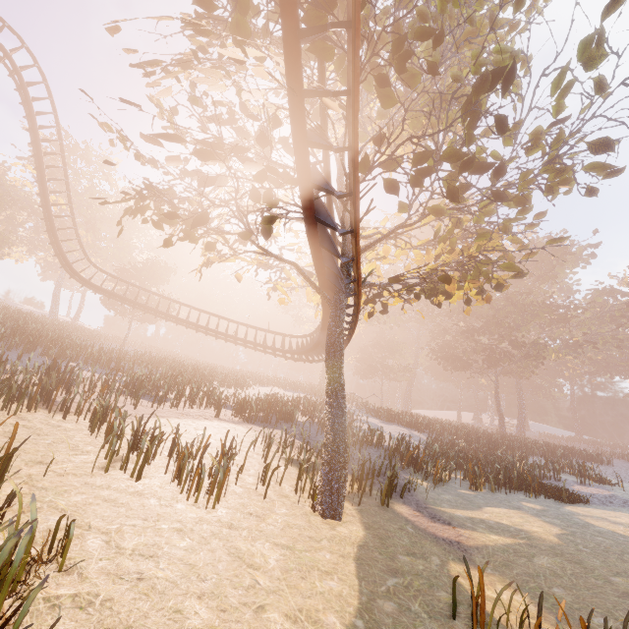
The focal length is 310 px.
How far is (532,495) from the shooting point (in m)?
14.8

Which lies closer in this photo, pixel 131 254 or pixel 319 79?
pixel 319 79

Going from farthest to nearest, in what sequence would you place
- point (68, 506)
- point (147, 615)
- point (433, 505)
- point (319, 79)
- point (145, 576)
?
1. point (433, 505)
2. point (319, 79)
3. point (68, 506)
4. point (145, 576)
5. point (147, 615)

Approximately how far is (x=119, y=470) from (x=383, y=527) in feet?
22.9

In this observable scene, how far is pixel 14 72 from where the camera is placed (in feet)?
71.7

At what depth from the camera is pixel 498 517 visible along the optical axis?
11.0m

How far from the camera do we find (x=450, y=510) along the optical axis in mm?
10914

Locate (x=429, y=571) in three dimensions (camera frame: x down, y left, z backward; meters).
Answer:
(5.46, -2.45, -6.68)

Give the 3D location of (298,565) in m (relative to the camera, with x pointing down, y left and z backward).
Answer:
(4.71, 0.30, -5.89)

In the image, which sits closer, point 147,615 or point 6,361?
point 147,615

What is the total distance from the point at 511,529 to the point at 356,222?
1061 cm

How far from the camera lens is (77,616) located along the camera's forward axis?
3908mm

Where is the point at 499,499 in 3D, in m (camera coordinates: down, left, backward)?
(7.99, -7.99, -13.57)

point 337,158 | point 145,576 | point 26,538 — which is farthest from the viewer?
point 337,158

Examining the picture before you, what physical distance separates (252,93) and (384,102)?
9.80 ft

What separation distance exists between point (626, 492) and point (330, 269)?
2271 centimetres

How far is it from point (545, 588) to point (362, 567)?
13.2 ft

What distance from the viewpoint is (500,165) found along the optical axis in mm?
7953

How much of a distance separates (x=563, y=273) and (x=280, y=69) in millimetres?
62229

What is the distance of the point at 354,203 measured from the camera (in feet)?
23.5

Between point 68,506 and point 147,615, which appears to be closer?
point 147,615

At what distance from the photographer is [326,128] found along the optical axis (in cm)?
793

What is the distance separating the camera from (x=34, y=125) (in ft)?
73.2
